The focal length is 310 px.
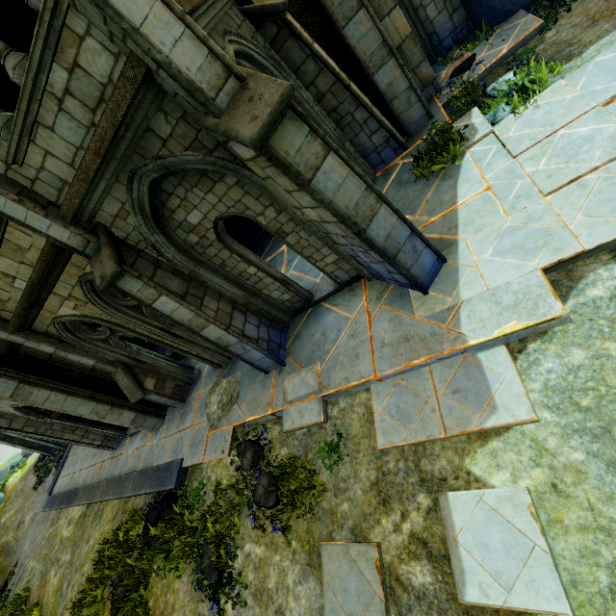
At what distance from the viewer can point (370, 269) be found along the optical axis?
19.4ft

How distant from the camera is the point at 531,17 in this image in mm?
6664

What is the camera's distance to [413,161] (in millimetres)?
6902

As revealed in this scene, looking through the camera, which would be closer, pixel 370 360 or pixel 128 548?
pixel 370 360

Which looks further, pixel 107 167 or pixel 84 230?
pixel 84 230

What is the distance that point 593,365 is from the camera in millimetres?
3480

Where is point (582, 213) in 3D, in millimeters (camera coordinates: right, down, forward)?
(3663, -1264, 4105)

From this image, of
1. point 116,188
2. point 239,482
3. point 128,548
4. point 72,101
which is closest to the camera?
point 72,101

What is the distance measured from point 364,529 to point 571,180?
5.81 metres

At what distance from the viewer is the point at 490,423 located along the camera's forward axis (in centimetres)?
385

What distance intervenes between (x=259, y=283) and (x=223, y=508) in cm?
497

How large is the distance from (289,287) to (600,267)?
16.8 feet

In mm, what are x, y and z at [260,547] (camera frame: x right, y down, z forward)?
(-886, 4447, 5727)

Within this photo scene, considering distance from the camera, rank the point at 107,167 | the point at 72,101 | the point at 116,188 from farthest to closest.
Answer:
the point at 116,188
the point at 107,167
the point at 72,101

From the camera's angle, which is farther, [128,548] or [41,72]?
[128,548]

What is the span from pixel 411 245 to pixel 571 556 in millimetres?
3999

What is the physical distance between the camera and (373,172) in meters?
8.04

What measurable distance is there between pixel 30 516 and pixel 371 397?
2348cm

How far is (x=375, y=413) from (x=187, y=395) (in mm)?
7428

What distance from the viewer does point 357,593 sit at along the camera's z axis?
4.06m

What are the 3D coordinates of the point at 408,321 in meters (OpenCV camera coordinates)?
(1.72, 0.24, 5.27)

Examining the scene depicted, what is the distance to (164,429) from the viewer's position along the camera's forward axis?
10.4m

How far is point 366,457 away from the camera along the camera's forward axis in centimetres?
493
